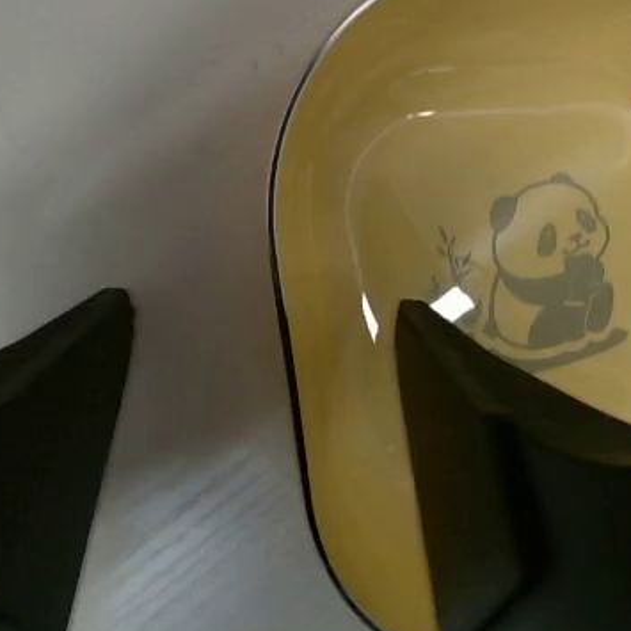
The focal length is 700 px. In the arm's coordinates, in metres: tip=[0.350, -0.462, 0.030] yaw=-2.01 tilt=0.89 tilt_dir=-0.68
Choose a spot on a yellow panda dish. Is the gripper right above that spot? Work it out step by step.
Yellow panda dish: at (571, 119)
Spot straight below the gripper: (248, 305)
Offset right in the picture ≈ 0.083 m
Offset up in the picture ≈ 0.045 m
Picture right, in the arm's axes = (cos(yaw), sin(yaw)) = (cos(-2.01), sin(-2.01)) = (-0.425, -0.905)
Picture up, in the arm's axes = (-sin(yaw), cos(yaw)) = (0.905, -0.425)
Move = offset right × picture right + offset up × picture up = 0.083 × (-0.425, -0.905) + 0.045 × (0.905, -0.425) = (0.005, -0.094) m
New position = tip + move = (0.350, -0.462) + (0.005, -0.094) = (0.355, -0.556) m
Distance to move = √(0.005² + (-0.094)²) = 0.094 m
Lined up (within 0.02 m)? 0.094 ≥ 0.02, so no
